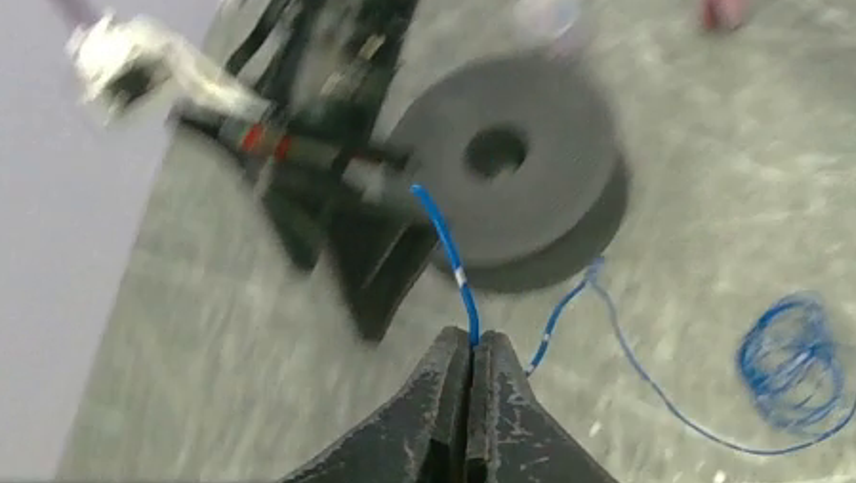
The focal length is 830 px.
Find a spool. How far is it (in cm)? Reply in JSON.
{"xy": [509, 136], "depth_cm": 68.8}
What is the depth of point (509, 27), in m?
0.824
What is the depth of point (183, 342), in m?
0.754
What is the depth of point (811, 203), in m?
0.645
